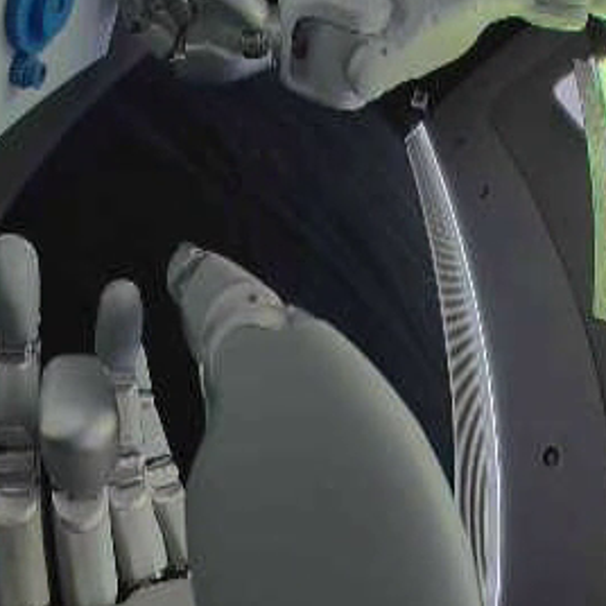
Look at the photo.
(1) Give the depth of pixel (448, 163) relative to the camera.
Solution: It's roughly 95.2 in from the lens.
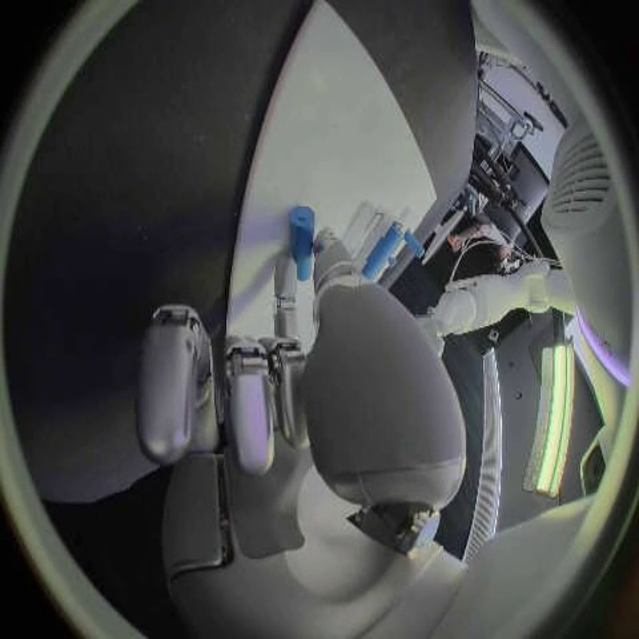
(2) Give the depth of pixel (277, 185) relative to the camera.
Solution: It's roughly 3.2 in from the lens.
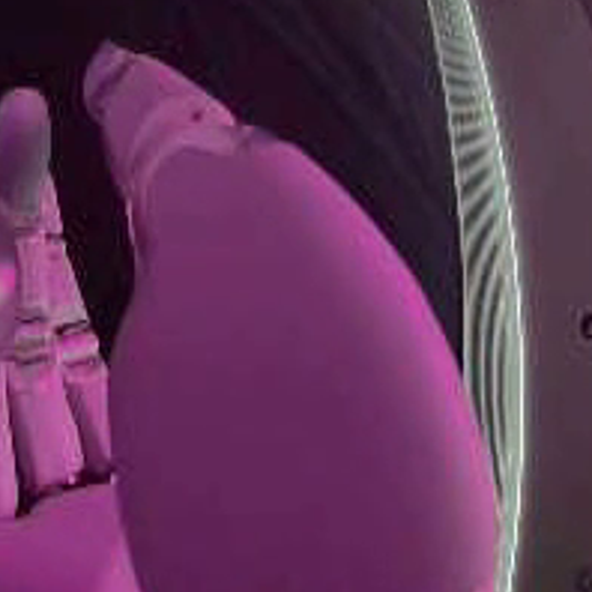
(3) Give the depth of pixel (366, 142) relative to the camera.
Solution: It's roughly 53.5 in from the lens.
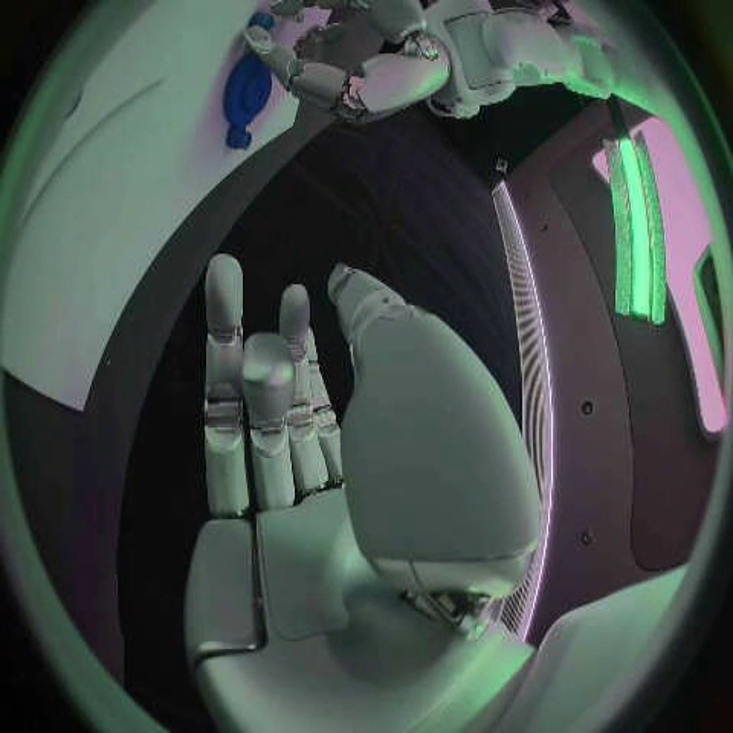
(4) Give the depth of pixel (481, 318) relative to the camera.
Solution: It's roughly 49.6 in from the lens.
